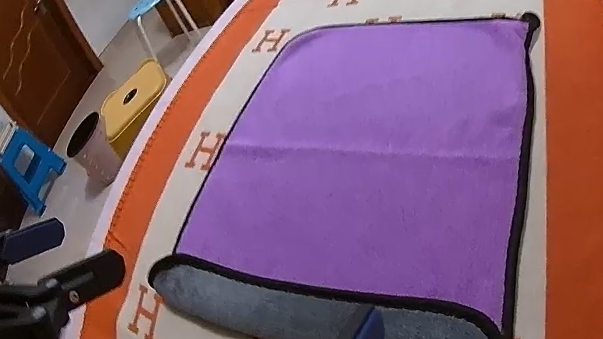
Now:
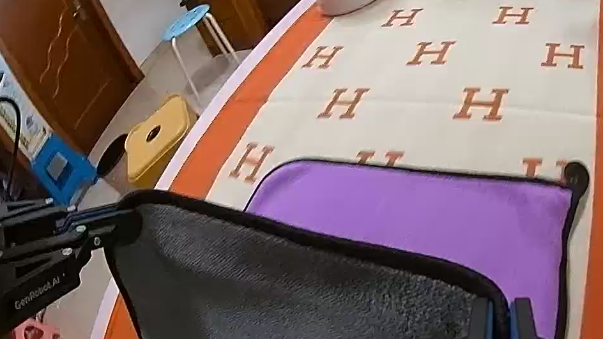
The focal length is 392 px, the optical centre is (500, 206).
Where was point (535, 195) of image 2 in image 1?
[503, 25]
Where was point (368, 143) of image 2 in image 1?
[373, 15]
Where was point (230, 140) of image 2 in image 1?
[248, 33]
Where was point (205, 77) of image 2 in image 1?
[167, 56]
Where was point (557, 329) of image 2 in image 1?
[528, 91]
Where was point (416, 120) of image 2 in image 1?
[408, 0]
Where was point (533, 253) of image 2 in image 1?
[505, 56]
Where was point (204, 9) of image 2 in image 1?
out of view
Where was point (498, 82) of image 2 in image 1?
out of view
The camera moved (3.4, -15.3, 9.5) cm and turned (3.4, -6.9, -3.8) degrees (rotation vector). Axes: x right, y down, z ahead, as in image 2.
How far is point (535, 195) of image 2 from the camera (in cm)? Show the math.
In image 1: (503, 25)
Lens distortion: too large to triangulate
Depth by eye ≈ 28.5 cm
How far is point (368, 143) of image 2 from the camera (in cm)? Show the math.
In image 1: (373, 15)
Lens distortion: too large to triangulate
Depth by eye ≈ 34.0 cm
